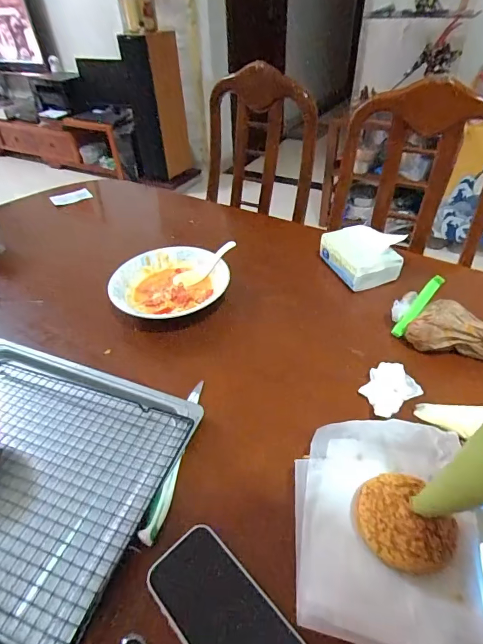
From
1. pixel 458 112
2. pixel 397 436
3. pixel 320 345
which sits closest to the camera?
pixel 397 436

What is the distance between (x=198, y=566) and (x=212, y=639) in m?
0.06

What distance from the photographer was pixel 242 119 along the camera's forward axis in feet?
3.55

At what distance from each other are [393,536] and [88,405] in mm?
382

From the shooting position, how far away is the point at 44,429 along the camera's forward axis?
1.566 feet

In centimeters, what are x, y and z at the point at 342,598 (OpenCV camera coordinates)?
(8.2, 22.5, 31.3)

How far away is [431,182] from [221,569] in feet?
2.81

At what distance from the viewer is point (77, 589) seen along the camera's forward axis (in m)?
0.35

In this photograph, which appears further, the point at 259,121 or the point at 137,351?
the point at 259,121

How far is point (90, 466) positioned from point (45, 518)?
0.07m

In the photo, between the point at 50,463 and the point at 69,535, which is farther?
the point at 50,463

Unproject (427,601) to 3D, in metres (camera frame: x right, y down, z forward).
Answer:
(0.150, 0.225, 0.311)

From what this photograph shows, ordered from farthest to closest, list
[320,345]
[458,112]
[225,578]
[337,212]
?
[337,212], [458,112], [320,345], [225,578]

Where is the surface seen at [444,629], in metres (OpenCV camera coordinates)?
(0.156, 0.236, 0.296)

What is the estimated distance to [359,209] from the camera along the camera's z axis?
2.12 meters

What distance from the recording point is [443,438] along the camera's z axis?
41.1 cm

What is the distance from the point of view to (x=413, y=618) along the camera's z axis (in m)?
0.30

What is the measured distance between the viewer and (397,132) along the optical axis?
0.86m

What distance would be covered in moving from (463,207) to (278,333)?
178.8 centimetres

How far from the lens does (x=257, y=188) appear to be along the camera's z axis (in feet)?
3.75

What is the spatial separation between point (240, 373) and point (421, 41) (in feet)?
6.39

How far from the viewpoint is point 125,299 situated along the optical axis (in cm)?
64.8

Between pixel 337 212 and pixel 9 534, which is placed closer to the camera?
pixel 9 534
